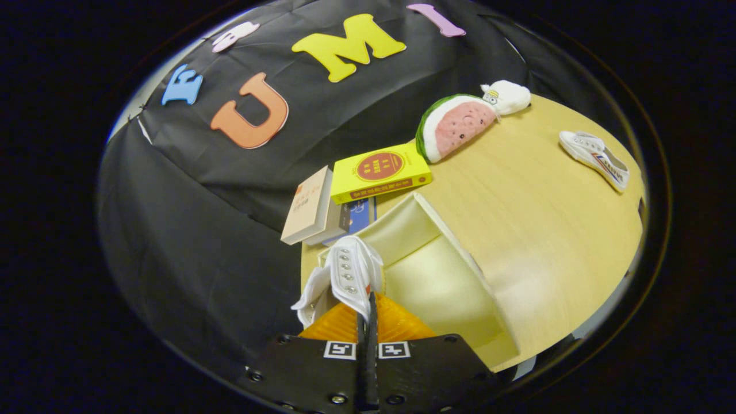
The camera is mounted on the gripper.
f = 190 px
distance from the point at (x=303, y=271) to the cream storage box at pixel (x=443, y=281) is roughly 42.9 cm
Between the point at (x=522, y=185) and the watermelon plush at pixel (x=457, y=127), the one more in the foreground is the point at (x=522, y=185).
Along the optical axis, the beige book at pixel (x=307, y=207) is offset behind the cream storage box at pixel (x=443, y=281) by 21.5 cm.
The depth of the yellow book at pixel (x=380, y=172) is 47.2 cm.
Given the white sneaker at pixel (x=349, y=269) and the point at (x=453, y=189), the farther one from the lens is the point at (x=453, y=189).
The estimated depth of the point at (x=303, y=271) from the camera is 53.1 cm.
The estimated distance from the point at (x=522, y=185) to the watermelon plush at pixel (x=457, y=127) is 23.7 cm.
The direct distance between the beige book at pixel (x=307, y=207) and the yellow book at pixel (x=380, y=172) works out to 23.0 cm.
